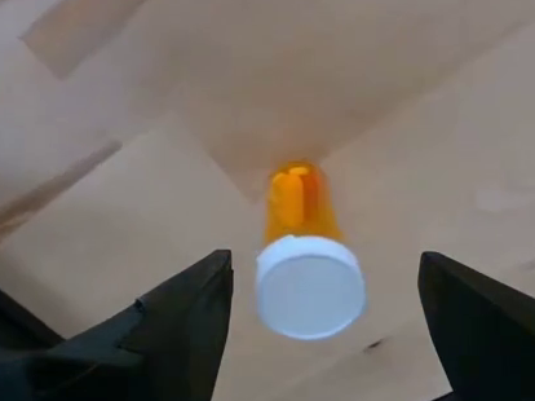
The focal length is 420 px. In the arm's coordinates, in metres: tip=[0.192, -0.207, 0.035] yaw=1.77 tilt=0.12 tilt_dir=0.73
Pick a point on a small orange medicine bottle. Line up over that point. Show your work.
Small orange medicine bottle: pixel (303, 242)
Spot straight below the gripper: (334, 271)
Offset right in the image ~ -0.008 m
Offset up in the image ~ 0.010 m
Image right, in the arm's axes = (cos(yaw), sin(yaw)) = (cos(1.77), sin(1.77)) = (-0.198, 0.980)
Image up, in the arm's axes = (-sin(yaw), cos(yaw)) = (-0.980, -0.198)
Move = offset right * image right + offset up * image up = -0.008 * (-0.198, 0.980) + 0.010 * (-0.980, -0.198) = (-0.008, -0.010) m
Target = tip + move = (0.192, -0.207) + (-0.008, -0.010) = (0.184, -0.217) m
Length of the move = sqrt((-0.008)**2 + (-0.010)**2) = 0.013 m
Already lined up (within 0.02 m)? 0.013 < 0.02, so yes
